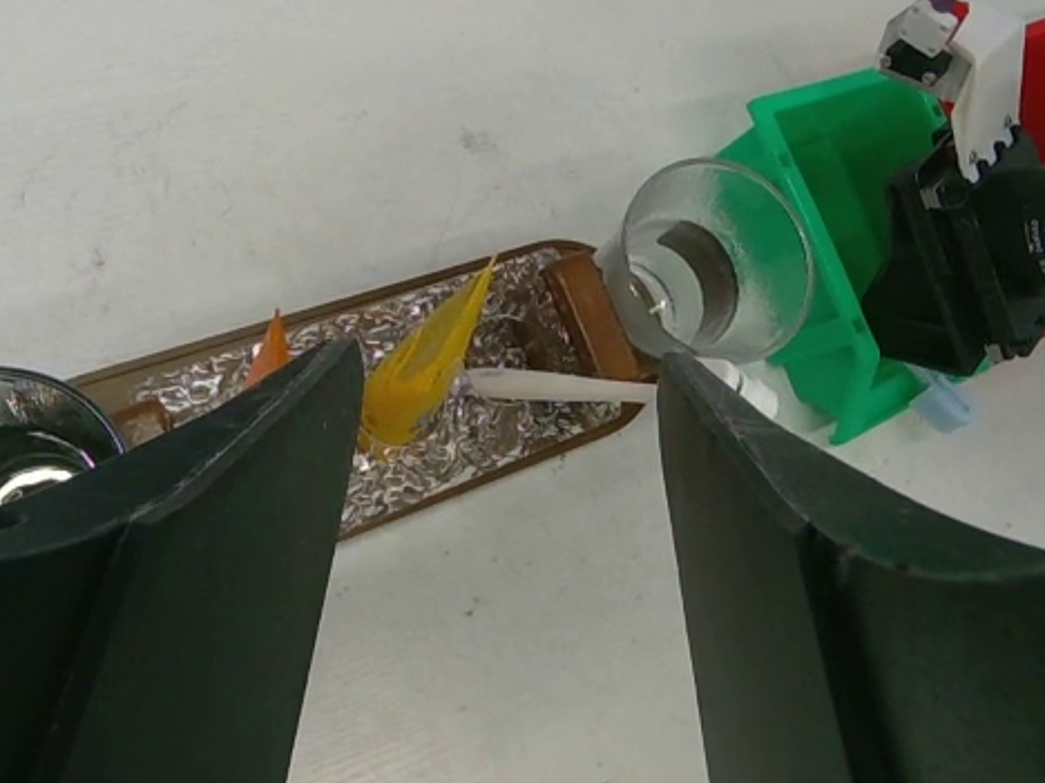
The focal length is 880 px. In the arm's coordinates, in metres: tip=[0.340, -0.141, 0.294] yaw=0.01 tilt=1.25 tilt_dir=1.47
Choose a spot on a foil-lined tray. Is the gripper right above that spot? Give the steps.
Foil-lined tray: at (474, 442)
Spot straight below the gripper: (329, 495)
Error right in the picture ≈ 0.042 m
Error up in the picture ≈ 0.015 m
Picture right, in the arm's axes = (cos(yaw), sin(yaw)) = (cos(0.01), sin(0.01)) = (1.000, 0.010)
Picture up, in the arm's axes = (-sin(yaw), cos(yaw)) = (-0.010, 1.000)
Move = error right × picture right + error up × picture up = 0.042 × (1.000, 0.010) + 0.015 × (-0.010, 1.000) = (0.042, 0.015) m
Target = tip + move = (0.340, -0.141) + (0.042, 0.015) = (0.382, -0.126) m
Distance to move = √(0.042² + 0.015²) = 0.045 m
Lined up (within 0.02 m)? 0.045 ≥ 0.02, so no
